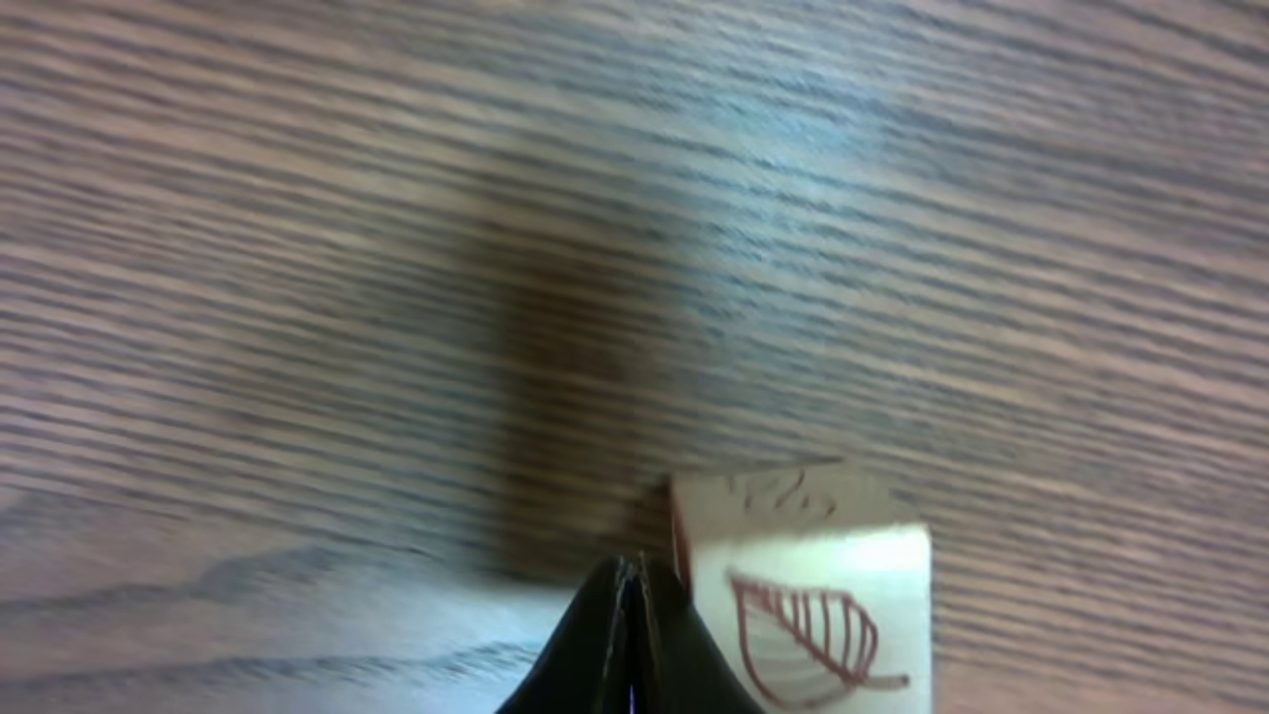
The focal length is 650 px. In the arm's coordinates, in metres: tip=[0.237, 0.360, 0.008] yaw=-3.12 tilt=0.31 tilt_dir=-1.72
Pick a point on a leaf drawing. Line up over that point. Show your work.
Leaf drawing: at (807, 631)
Spot straight below the gripper: (623, 548)
Error right in the picture ≈ 0.024 m
Error up in the picture ≈ -0.001 m
Picture right, in the arm's axes = (cos(yaw), sin(yaw)) = (cos(-3.12), sin(-3.12)) = (-1.000, -0.022)
Picture up, in the arm's axes = (-sin(yaw), cos(yaw)) = (0.022, -1.000)
Move = error right * picture right + error up * picture up = 0.024 * (-1.000, -0.022) + (-0.001) * (0.022, -1.000) = (-0.024, 0.000) m
New position = tip + move = (0.237, 0.360) + (-0.024, 0.000) = (0.213, 0.360) m
Distance to move = sqrt((-0.024)^2 + 0.000^2) = 0.024 m
Lined up already (within 0.02 m)? 0.024 >= 0.02, so no
